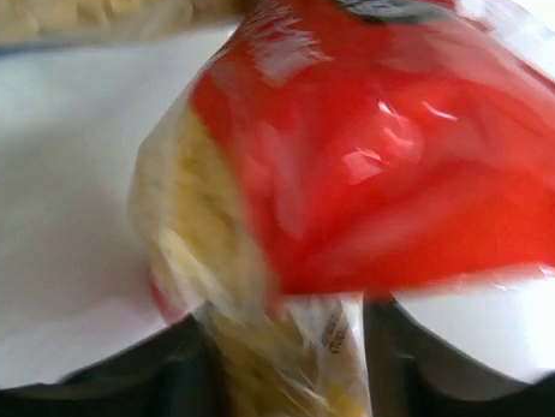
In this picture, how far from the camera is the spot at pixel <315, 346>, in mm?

100 millimeters.

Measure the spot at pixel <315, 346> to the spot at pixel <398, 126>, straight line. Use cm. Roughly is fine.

5 centimeters.

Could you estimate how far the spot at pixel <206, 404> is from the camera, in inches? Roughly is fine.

4 inches.

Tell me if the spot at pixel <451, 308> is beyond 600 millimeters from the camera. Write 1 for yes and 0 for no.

0

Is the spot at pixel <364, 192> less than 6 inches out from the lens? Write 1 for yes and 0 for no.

1

